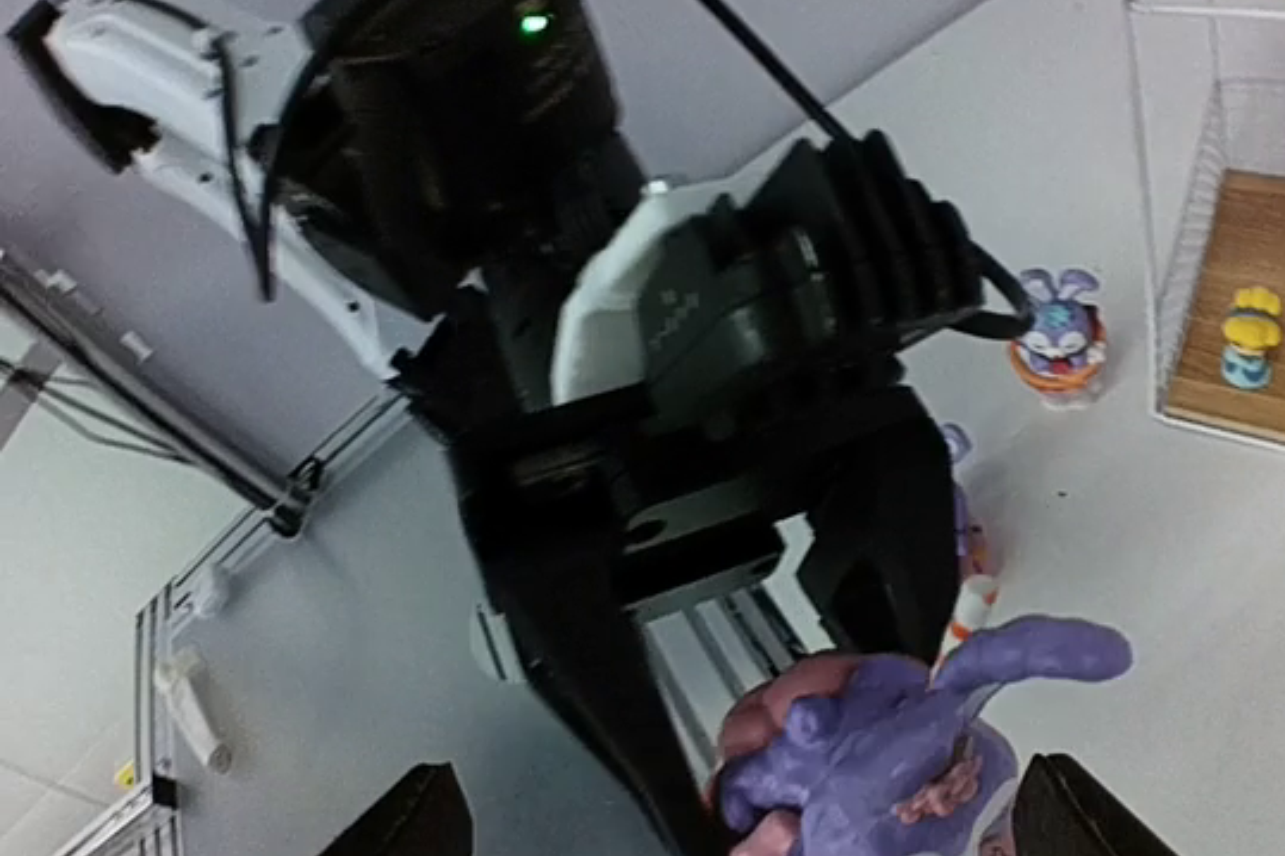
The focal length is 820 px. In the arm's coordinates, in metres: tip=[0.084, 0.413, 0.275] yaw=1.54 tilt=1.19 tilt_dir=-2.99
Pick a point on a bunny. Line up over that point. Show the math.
Bunny: at (895, 799)
Where the gripper would land: (810, 836)
Offset right in the image ~ 0.015 m
Offset up in the image ~ 0.003 m
Image right, in the arm's axes = (cos(yaw), sin(yaw)) = (cos(1.54), sin(1.54)) = (0.031, 1.000)
Image up, in the arm's axes = (-sin(yaw), cos(yaw)) = (-1.000, 0.031)
Move = offset right * image right + offset up * image up = 0.015 * (0.031, 1.000) + 0.003 * (-1.000, 0.031) = (-0.003, 0.015) m
Goal = tip + move = (0.084, 0.413) + (-0.003, 0.015) = (0.081, 0.428) m
Distance to move = sqrt((-0.003)**2 + 0.015**2) = 0.015 m
Already lined up (within 0.02 m)? 0.015 < 0.02, so yes
